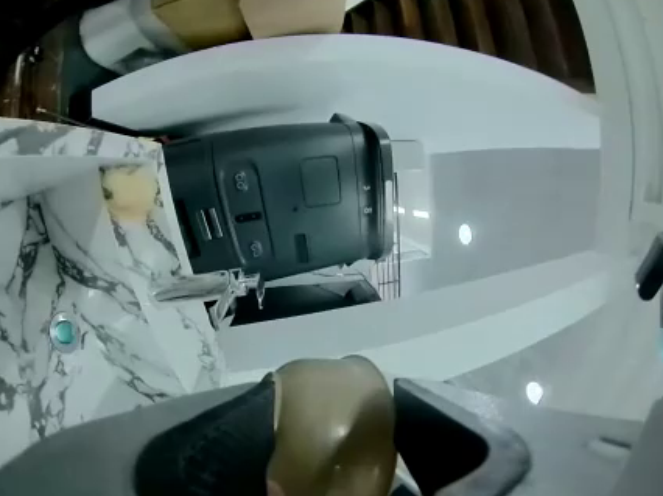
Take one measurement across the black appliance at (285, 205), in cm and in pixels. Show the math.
Actual size ≈ 50.9 cm
Edge pixels: (274, 126), (295, 272)
Apparent size = √((295 - 274)² + (272 - 126)²) = 148 px
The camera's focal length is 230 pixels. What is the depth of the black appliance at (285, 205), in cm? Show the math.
Depth = focal length · actual size / apparent size = 230 · 50.9 / 148 = 79.1 cm
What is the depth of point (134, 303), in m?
0.266
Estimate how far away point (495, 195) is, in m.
3.552
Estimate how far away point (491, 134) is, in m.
1.663
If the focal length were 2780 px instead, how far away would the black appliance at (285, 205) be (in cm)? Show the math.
Depth = focal length · actual size / apparent size = 2780 · 50.9 / 148 = 956.1 cm
